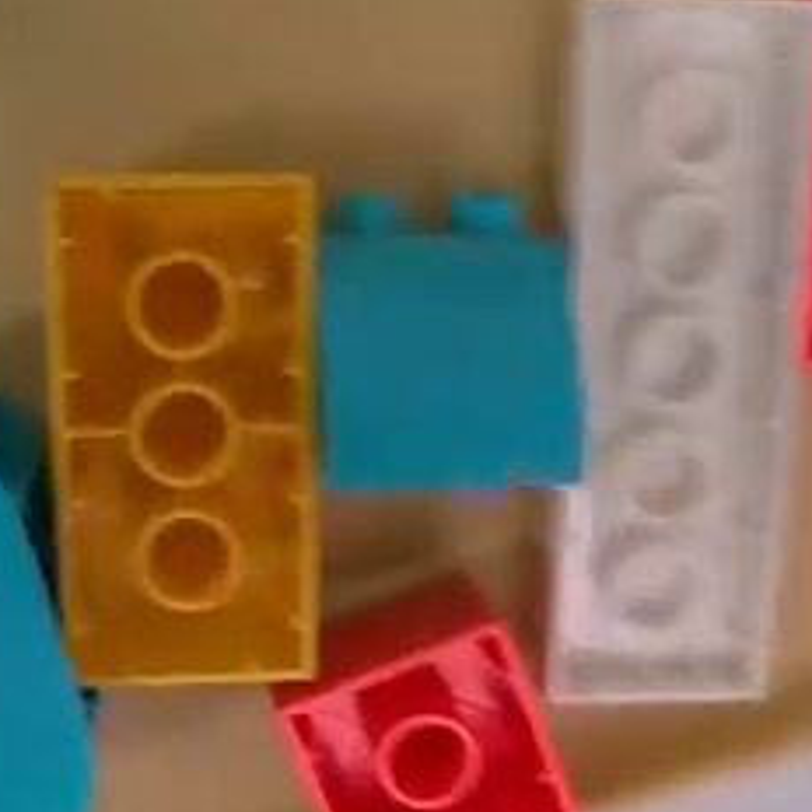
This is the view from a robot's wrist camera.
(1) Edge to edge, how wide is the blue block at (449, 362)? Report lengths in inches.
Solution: Roughly 1.2 inches.
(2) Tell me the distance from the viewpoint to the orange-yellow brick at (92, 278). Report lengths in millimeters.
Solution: Somewhere near 169 millimeters.
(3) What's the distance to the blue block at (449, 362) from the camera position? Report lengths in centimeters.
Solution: The depth is 16.5 centimeters.
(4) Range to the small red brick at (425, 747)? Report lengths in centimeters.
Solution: The camera is 18.7 centimeters from the small red brick at (425, 747).
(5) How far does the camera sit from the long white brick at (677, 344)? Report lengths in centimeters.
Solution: About 18.5 centimeters.
